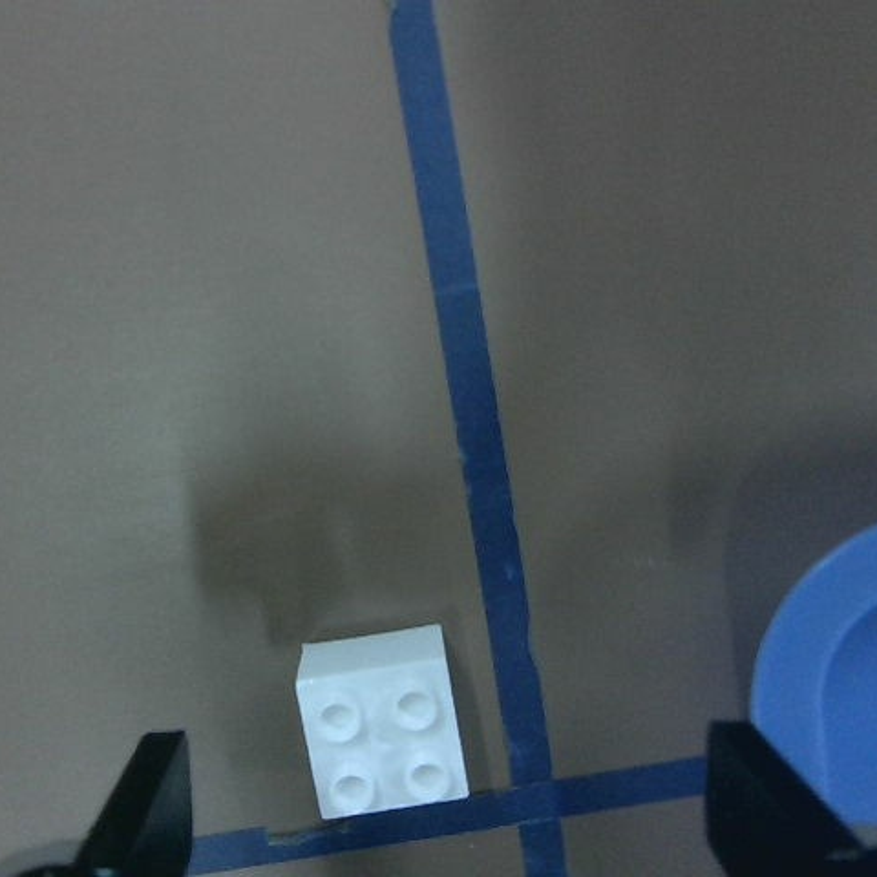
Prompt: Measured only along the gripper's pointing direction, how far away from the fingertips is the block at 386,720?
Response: 1.6 cm.

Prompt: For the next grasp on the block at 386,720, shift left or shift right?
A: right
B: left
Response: B: left

